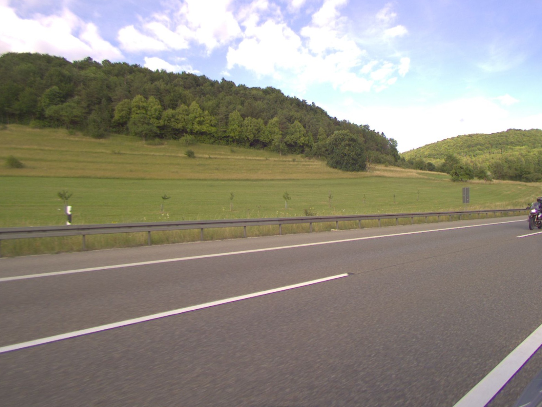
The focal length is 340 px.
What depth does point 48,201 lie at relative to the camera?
42.7 meters

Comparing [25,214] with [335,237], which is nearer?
[335,237]

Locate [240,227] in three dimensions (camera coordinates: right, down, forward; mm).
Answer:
(-1444, 1071, 16046)

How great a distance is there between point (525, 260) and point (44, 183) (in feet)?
223

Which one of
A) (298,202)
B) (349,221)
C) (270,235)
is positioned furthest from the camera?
(298,202)

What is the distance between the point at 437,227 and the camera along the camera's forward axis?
18.1 metres

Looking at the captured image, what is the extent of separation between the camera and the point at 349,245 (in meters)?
11.1

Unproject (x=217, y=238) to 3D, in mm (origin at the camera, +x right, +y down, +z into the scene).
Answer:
(-2049, 1307, 12993)

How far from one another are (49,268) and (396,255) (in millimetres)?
8298

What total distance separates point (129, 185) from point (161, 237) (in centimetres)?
5956

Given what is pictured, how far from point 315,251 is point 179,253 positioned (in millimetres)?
3787

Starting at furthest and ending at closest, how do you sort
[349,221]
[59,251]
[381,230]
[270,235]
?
[349,221] → [381,230] → [270,235] → [59,251]

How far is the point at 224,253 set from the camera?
9365 millimetres

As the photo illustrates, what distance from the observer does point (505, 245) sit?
10988 mm

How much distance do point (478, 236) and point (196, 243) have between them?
37.6 feet

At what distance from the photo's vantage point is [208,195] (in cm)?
6194

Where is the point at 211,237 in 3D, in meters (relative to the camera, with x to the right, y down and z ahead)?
(-2.48, 1.39, 14.29)

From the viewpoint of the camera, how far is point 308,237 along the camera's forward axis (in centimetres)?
1325

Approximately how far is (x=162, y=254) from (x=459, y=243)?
9.78 metres

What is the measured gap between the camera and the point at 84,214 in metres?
35.3

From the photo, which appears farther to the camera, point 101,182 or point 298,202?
point 101,182

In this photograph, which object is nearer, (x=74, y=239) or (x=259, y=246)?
(x=259, y=246)

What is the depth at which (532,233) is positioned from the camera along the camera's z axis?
14897mm
